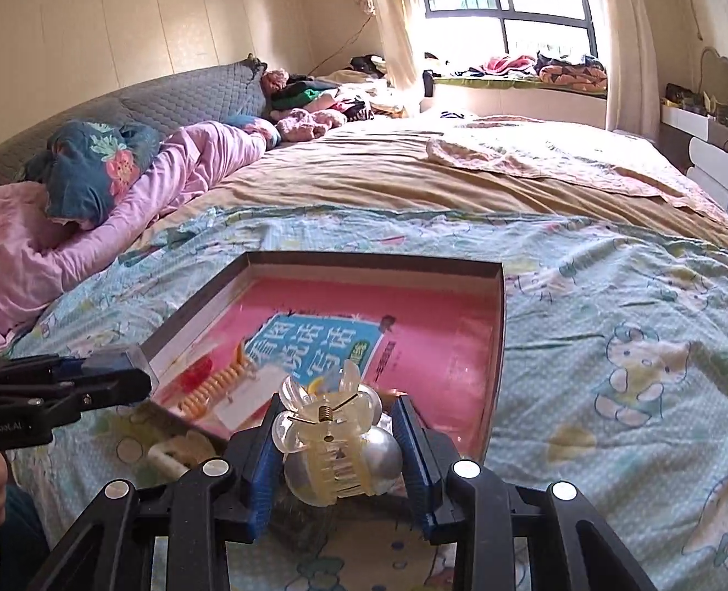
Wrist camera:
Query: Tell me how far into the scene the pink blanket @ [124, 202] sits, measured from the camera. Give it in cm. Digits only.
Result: 67.6
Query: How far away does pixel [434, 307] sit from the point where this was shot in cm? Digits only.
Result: 31.7
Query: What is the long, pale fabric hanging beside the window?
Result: It is a curtain.
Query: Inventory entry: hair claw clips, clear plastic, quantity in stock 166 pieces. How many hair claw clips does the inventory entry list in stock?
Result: The entry lists 166 pieces in stock.
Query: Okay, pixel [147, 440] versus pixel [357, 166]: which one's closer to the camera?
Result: pixel [147, 440]
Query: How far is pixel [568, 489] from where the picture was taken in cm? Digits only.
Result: 6.3
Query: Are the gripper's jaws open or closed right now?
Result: The jaws are closed around something they are holding.
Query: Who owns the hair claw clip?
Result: I can't tell who owns the hair claw clip from a photo.
